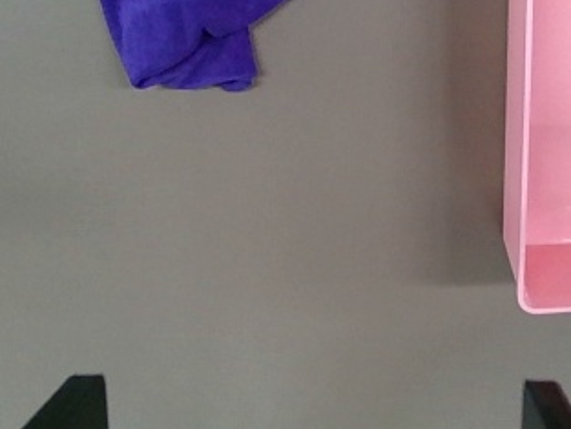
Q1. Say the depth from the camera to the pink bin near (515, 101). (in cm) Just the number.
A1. 52.1

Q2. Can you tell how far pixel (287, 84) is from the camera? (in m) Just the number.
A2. 0.578

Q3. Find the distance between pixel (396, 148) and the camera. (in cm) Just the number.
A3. 59.0

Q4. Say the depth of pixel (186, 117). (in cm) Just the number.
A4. 59.6

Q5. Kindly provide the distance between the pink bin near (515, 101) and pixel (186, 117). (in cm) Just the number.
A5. 26.8

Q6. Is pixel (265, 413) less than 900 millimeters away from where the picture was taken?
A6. yes

